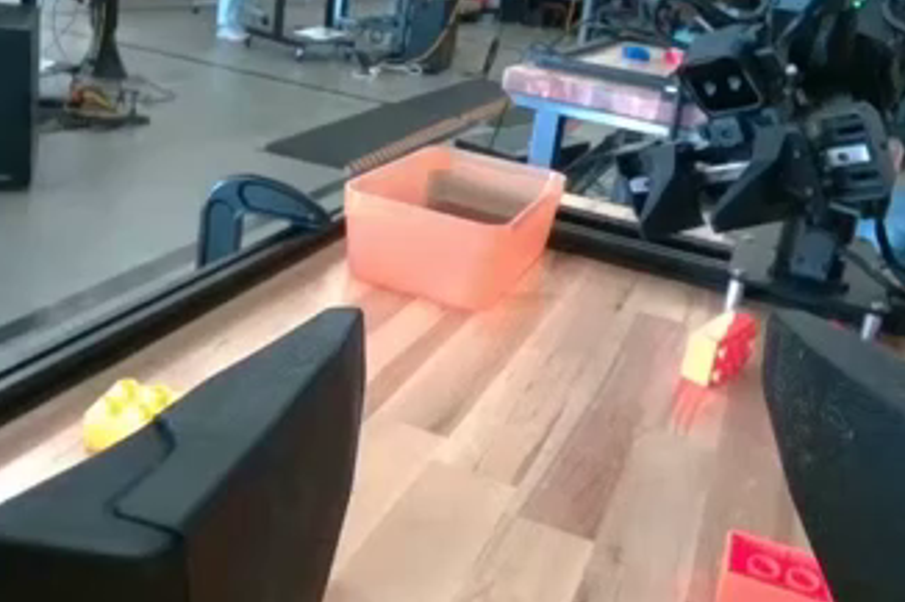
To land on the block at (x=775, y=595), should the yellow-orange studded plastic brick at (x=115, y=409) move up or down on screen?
Down.

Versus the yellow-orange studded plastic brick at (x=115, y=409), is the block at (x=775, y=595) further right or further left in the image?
Right.

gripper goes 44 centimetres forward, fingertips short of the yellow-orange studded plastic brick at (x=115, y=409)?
Nope.

